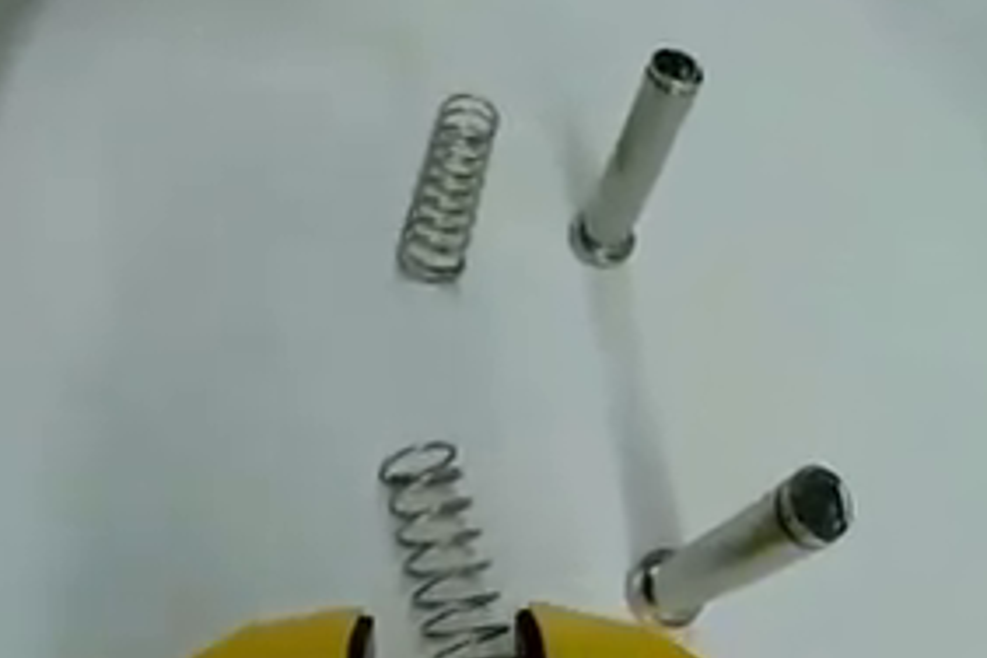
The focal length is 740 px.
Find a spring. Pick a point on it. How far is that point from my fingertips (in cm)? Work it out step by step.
Where the fingertips would meet: pixel (440, 632), depth ~ 12.5 cm
Spring: pixel (439, 551), depth ~ 13.5 cm
Forward = object depth - fingertip depth = 13.5 - 12.5 = 1.0 cm
Right of the fingertips ~ 0.0 cm
Down from the fingertips ~ -1.3 cm
Total distance = sqrt(forward**2 + right**2 + down**2) = sqrt(1.0**2 + 0.0**2 + (-1.3)**2) = 1.6 cm
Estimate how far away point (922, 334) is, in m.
0.176
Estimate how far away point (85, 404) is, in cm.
14.5
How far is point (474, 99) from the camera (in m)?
0.204
